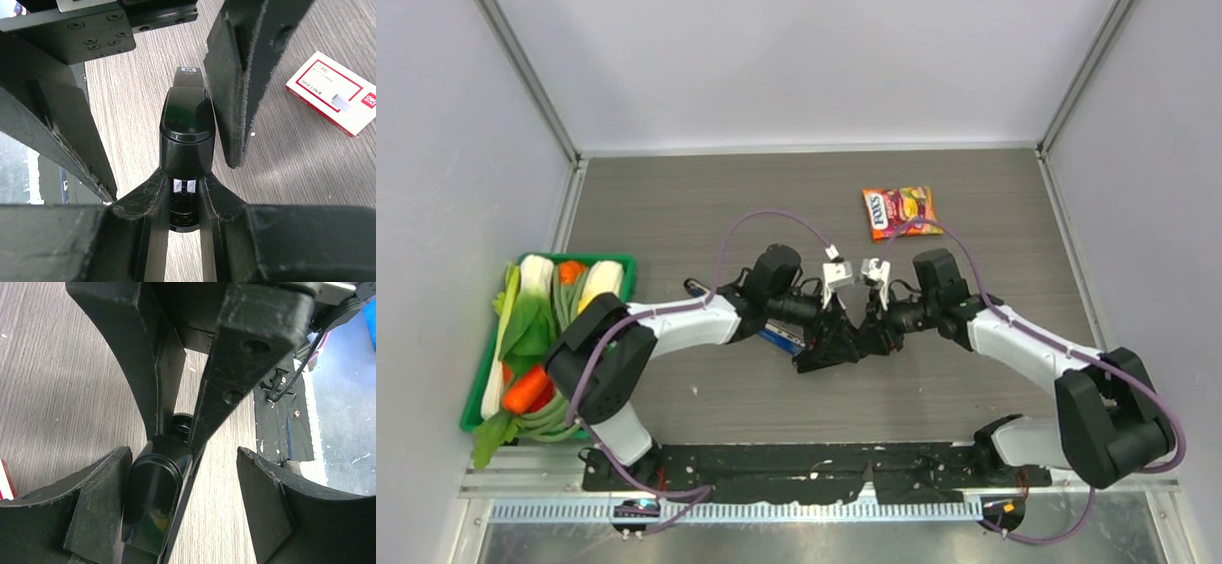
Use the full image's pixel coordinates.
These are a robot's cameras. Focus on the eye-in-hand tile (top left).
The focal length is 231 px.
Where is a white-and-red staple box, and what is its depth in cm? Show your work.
Position in the image: (332, 97)
Endpoints: (321, 113), (352, 71)
Size in pixels = √((352 - 321)² + (113 - 71)²) = 52 px
Actual size ≈ 4.1 cm
Distance = focal length · actual size / size in pixels = 231 · 4.1 / 52 = 18.2 cm
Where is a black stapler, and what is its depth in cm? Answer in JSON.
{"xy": [186, 117], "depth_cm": 11.1}
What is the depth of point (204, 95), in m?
0.130
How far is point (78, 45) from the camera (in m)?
0.104
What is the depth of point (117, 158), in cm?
27.8
